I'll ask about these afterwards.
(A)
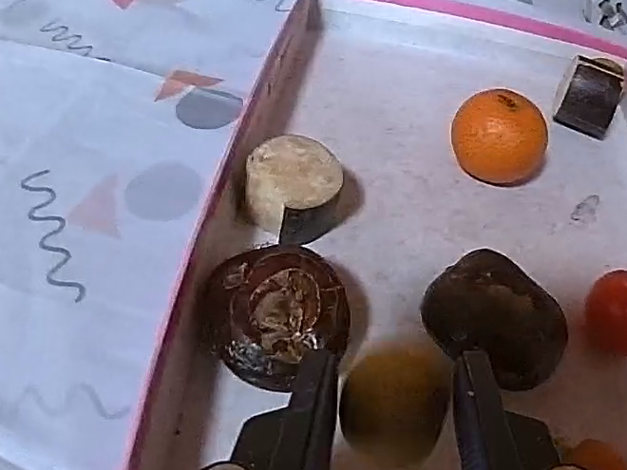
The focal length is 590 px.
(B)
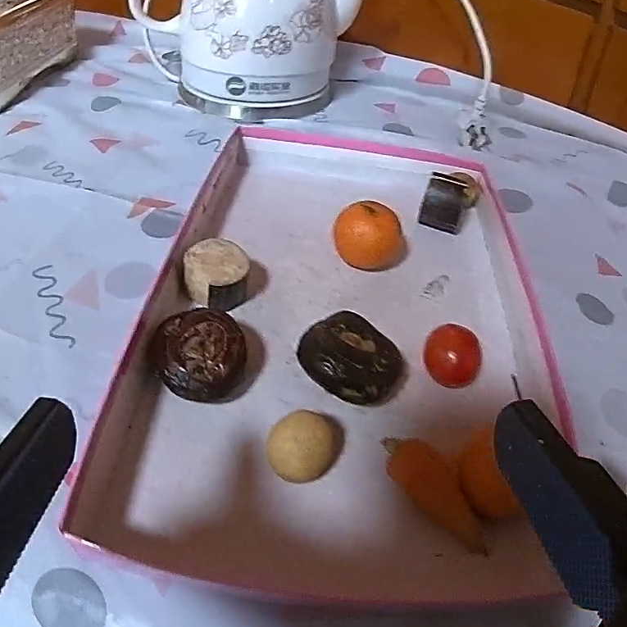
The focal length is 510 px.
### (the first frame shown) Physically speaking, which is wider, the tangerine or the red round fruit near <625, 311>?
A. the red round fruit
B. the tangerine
B

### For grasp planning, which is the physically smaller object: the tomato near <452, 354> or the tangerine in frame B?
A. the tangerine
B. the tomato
B

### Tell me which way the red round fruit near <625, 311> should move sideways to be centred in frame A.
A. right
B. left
B

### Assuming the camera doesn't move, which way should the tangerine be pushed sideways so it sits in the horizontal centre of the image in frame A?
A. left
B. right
A

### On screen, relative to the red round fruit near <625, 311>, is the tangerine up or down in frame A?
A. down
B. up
B

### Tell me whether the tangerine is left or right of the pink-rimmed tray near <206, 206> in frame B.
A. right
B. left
A

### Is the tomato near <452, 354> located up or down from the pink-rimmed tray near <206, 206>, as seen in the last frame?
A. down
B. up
A

